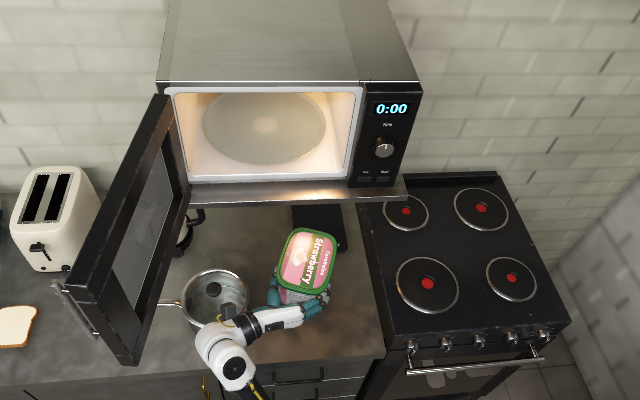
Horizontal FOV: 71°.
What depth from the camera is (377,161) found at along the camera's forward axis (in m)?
0.980

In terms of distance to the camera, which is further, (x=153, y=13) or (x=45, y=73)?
(x=45, y=73)

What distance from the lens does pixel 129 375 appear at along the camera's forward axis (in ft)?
3.795

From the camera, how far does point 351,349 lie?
124.8 centimetres

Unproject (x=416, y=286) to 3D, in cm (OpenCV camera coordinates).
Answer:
(29.2, 26.2, 136.9)

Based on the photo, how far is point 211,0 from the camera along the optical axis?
3.246ft

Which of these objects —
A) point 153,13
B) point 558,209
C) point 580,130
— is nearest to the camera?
point 153,13

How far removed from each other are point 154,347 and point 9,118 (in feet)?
2.482

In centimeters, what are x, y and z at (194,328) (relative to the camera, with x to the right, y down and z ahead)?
(-33.3, 34.1, 119.9)

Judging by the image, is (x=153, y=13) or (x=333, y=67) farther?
(x=153, y=13)

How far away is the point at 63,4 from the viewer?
3.421ft

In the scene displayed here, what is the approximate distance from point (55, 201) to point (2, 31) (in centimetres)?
45.4

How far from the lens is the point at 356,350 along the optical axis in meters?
1.248

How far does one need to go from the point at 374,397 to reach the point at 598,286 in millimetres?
1171

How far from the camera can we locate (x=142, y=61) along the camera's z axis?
1178mm

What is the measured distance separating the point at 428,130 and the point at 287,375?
0.890m

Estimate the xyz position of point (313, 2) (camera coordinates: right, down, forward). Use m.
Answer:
(-0.015, -0.446, 1.022)

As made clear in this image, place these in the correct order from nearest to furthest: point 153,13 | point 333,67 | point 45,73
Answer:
1. point 333,67
2. point 153,13
3. point 45,73

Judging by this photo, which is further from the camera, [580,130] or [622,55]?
[580,130]

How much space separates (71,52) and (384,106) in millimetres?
818

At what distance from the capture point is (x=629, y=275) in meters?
1.884

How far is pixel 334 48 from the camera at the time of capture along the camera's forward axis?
910 mm

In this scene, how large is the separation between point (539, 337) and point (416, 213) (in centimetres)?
52.9
